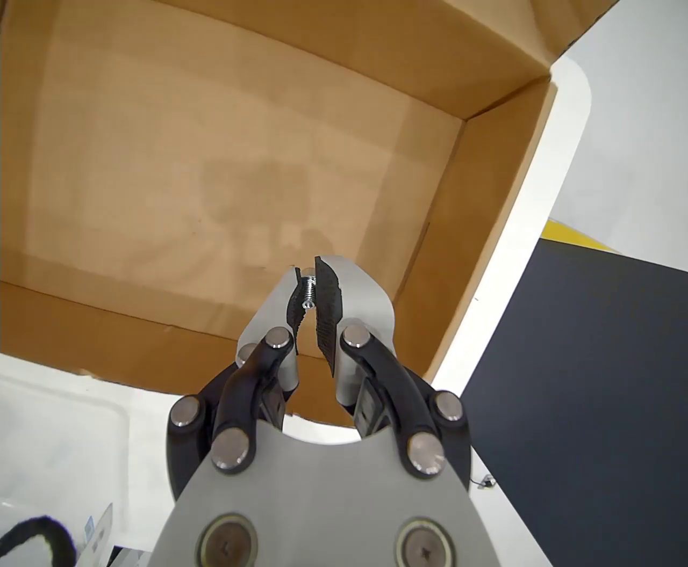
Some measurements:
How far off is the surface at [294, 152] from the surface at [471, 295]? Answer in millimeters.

I'd say 138 millimeters.

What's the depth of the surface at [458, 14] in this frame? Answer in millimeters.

About 101 millimeters.

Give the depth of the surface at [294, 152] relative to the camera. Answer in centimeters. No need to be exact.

Around 17 centimeters.

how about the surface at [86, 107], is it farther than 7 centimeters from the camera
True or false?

true

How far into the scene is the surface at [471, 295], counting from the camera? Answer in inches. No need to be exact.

5 inches.

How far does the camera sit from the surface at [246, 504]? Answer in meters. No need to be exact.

It's roughly 0.05 meters from the lens.

